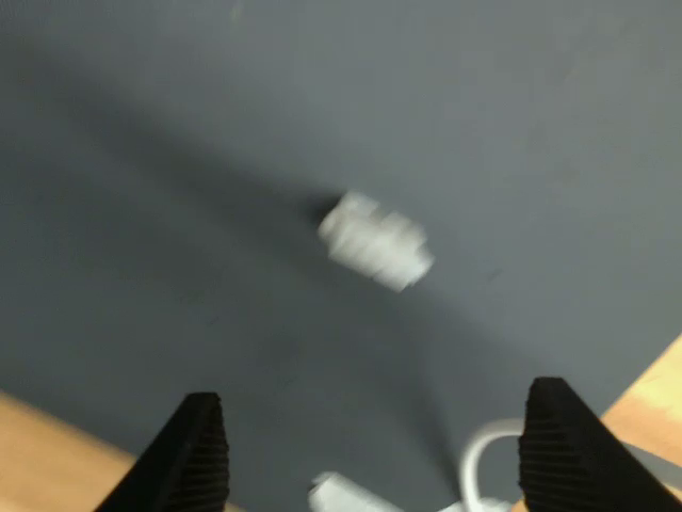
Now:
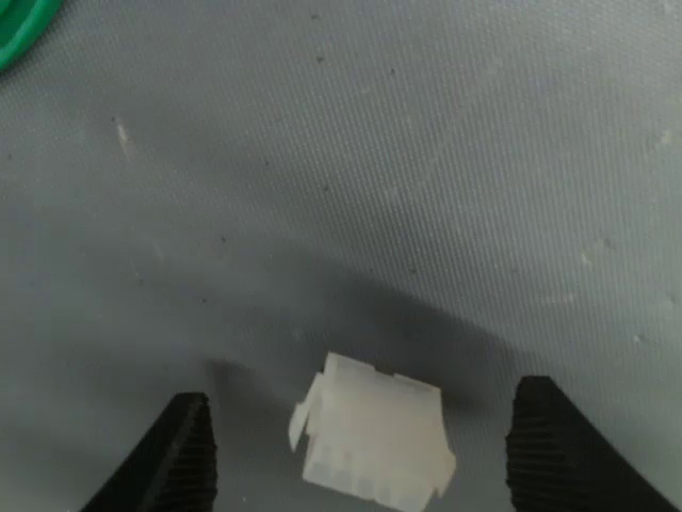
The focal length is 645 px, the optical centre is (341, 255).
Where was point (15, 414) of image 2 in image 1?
[91, 198]
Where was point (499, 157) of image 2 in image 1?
[471, 43]
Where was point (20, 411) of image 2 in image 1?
[97, 196]
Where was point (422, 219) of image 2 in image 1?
[419, 79]
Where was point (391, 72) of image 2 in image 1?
out of view
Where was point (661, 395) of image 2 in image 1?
[543, 225]
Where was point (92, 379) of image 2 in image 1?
[162, 174]
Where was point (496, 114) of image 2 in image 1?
[474, 15]
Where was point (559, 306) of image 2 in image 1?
[492, 153]
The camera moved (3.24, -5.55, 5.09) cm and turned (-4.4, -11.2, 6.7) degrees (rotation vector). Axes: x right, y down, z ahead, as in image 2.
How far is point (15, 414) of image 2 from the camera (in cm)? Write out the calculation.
In image 1: (91, 198)
Lens distortion: small
Corrected for the turn = (91, 198) rotated by (4.4, 11.2, -6.7) degrees = (218, 173)
Disparity in y = 173 - 414 = -241 px
Pixels from centre = 173 - 255 = -82 px
Depth = (focal length * move down - pixels from centre * move ahead) / disparity = (645 * (-5.55) - (-82) * 5.09) / (-241) = (-3579.75 - (-417.38)) / (-241) = -3162.37 / (-241) = 13.1 cm
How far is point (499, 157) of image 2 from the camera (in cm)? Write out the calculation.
In image 1: (471, 43)
Lens distortion: small
Corrected for the turn = (471, 43) rotated by (4.4, 11.2, -6.7) degrees = (584, -51)
Disparity in y = -51 - 157 = -208 px
Pixels from centre = -51 - 255 = -306 px
Depth = (focal length * move down - pixels from centre * move ahead) / disparity = (645 * (-5.55) - (-306) * 5.09) / (-208) = (-3579.75 - (-1557.54)) / (-208) = -2022.21 / (-208) = 9.7 cm
